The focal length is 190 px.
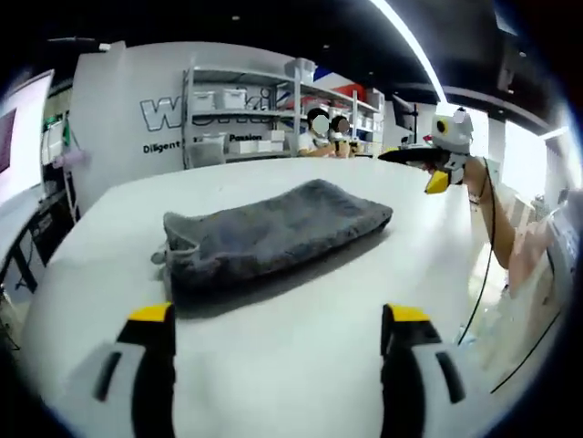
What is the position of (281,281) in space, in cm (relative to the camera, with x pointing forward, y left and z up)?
(20.9, 0.6, -7.0)

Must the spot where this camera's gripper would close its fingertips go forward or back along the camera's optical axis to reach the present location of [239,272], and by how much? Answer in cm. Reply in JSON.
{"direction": "forward", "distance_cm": 4.7}

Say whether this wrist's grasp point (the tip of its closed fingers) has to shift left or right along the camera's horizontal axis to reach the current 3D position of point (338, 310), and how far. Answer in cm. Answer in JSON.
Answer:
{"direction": "right", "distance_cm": 5.3}

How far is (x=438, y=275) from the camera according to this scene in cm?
19.8

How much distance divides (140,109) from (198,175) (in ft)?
6.81

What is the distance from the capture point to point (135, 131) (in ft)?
5.51

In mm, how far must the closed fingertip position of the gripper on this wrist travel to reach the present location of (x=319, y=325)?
63

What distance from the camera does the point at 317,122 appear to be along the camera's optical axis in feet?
5.41

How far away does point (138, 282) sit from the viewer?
17.9 cm

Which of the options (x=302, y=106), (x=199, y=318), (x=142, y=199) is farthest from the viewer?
(x=302, y=106)

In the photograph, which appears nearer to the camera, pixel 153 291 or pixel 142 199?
pixel 153 291

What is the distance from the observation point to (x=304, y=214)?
0.30 meters

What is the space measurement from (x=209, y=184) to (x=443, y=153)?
66.7 cm

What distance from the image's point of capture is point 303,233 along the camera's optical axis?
24.1cm

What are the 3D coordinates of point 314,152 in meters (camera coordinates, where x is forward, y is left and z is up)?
(1.555, -0.240, 0.567)

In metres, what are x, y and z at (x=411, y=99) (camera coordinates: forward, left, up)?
(3.910, -3.676, 3.513)

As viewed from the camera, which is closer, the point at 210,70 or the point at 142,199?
the point at 142,199

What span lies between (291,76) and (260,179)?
9.044 ft

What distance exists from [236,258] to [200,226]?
0.12 meters

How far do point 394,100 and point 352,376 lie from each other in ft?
7.40

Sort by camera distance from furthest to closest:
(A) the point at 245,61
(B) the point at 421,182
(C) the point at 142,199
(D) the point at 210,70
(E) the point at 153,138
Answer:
(A) the point at 245,61 → (E) the point at 153,138 → (D) the point at 210,70 → (B) the point at 421,182 → (C) the point at 142,199

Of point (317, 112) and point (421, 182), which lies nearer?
point (421, 182)

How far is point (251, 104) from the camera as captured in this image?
2624mm

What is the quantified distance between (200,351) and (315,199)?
294 millimetres

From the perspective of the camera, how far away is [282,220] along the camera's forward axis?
28.5cm

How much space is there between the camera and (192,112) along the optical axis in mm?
1632

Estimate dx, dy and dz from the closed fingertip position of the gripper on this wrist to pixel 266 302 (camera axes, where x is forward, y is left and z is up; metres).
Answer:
(0.054, 0.018, -0.032)
